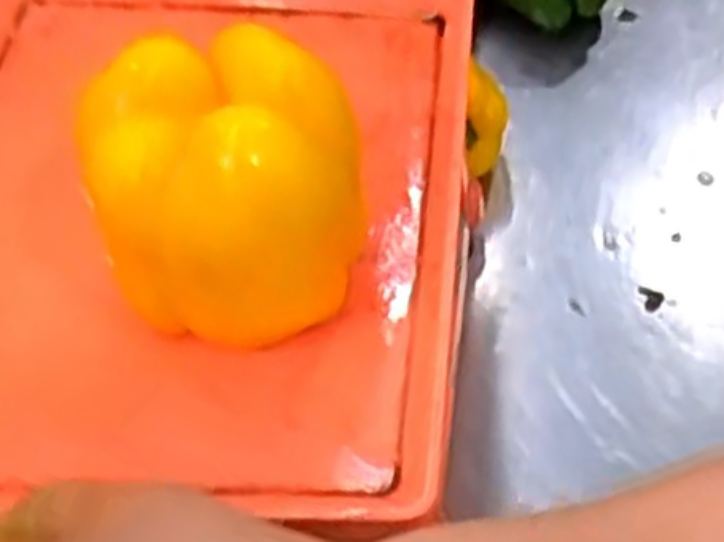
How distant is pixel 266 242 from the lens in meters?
0.386

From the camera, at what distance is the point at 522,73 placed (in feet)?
2.278

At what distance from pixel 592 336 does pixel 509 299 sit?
0.048m

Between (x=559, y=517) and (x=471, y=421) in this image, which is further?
(x=471, y=421)

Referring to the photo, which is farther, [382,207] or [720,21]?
[720,21]

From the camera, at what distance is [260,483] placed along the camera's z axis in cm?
39.5

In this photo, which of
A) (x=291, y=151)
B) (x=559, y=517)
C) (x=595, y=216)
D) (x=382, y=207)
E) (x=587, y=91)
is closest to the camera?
(x=559, y=517)

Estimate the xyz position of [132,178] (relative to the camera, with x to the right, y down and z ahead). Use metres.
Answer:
(-0.075, -0.031, 0.386)

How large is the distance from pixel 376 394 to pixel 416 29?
0.695 feet

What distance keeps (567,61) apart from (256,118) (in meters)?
0.373

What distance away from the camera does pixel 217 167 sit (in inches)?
14.82

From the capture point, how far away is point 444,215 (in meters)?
0.464

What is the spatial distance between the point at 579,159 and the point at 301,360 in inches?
11.09

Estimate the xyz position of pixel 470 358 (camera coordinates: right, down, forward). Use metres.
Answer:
(0.053, 0.043, 0.551)

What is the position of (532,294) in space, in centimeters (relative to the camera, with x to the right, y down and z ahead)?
(8.9, 1.3, 58.2)

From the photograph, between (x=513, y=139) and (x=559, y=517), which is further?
(x=513, y=139)

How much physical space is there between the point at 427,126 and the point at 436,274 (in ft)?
0.298

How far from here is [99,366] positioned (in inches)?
17.17

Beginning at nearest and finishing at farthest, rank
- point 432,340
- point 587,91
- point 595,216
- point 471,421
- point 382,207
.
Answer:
point 432,340, point 382,207, point 471,421, point 595,216, point 587,91

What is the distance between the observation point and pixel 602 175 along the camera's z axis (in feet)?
2.093

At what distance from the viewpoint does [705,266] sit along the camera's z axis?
58.8 centimetres

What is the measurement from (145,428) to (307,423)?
57 mm

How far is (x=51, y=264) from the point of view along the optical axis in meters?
0.473
